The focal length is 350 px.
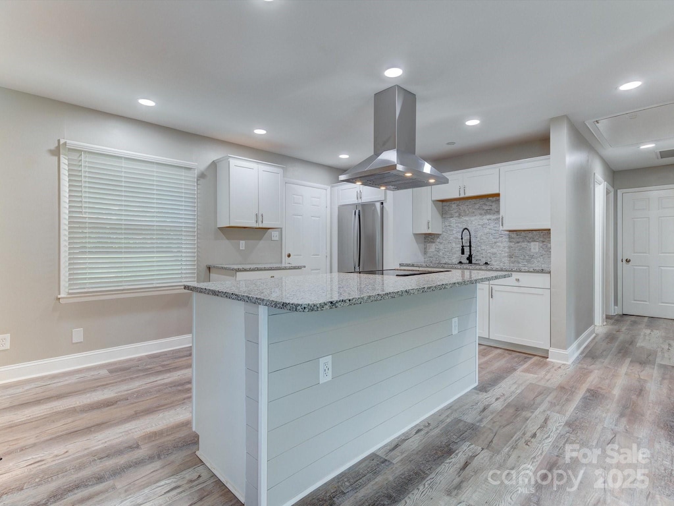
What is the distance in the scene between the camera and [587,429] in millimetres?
2195

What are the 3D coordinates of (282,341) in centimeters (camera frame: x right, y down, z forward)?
(-24, 38, 151)

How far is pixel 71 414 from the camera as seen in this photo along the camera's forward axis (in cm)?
239

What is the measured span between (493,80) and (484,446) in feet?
8.58

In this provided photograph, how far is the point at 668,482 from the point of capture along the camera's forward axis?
1.70 m

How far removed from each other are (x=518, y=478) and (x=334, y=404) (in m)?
0.98

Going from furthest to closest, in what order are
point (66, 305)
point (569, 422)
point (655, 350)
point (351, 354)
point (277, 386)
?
point (655, 350)
point (66, 305)
point (569, 422)
point (351, 354)
point (277, 386)

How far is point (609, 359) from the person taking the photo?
3.58 meters

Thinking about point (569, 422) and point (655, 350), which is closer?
point (569, 422)

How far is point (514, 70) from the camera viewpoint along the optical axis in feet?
8.54

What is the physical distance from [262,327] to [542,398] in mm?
2377

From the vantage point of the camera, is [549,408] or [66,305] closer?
[549,408]

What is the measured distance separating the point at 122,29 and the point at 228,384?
7.14 feet

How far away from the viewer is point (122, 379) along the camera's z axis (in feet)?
9.93

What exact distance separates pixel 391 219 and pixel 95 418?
3.72 meters

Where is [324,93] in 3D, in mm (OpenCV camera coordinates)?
(-110, -1362, 2994)

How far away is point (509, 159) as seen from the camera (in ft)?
14.8

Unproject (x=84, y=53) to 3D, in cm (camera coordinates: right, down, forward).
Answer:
(-172, -136, 238)

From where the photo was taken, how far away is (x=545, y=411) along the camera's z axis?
244 cm

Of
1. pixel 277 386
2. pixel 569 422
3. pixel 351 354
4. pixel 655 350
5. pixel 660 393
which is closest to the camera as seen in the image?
pixel 277 386

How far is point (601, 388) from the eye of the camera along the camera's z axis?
2.84 meters

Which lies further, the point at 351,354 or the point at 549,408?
the point at 549,408

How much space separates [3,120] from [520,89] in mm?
4327
